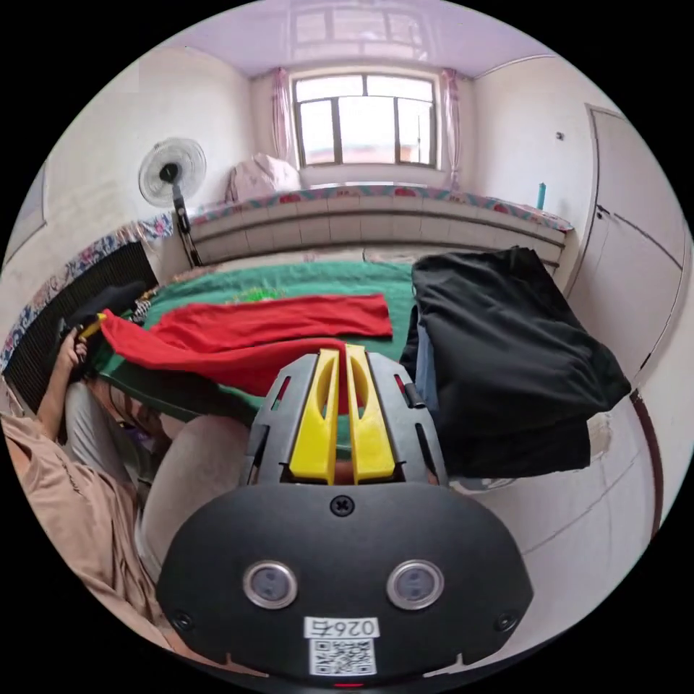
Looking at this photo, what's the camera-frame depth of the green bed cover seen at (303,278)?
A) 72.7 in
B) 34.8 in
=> B) 34.8 in
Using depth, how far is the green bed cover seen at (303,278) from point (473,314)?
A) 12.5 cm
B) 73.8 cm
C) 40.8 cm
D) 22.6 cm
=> B) 73.8 cm
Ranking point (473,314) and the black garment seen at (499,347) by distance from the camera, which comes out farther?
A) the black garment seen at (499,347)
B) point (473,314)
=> B) point (473,314)
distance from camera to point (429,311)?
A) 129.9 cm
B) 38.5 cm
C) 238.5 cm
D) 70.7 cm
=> B) 38.5 cm
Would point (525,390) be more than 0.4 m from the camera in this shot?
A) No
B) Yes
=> A) No
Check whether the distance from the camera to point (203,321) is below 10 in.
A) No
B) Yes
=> A) No
